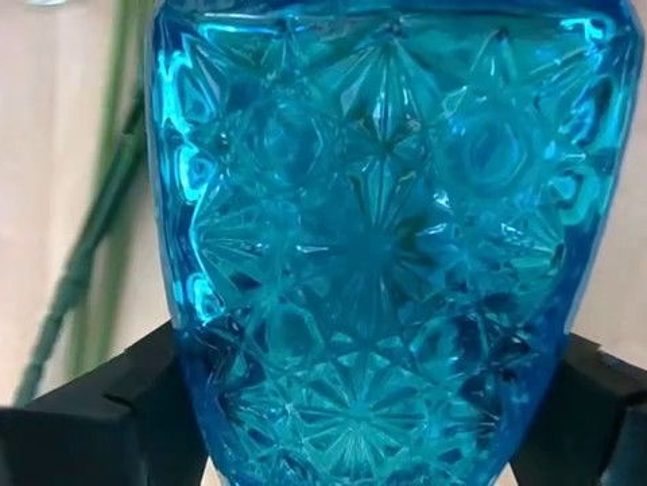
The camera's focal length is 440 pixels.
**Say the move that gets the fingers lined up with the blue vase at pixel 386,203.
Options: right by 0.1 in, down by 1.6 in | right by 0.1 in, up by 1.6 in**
right by 0.1 in, up by 1.6 in

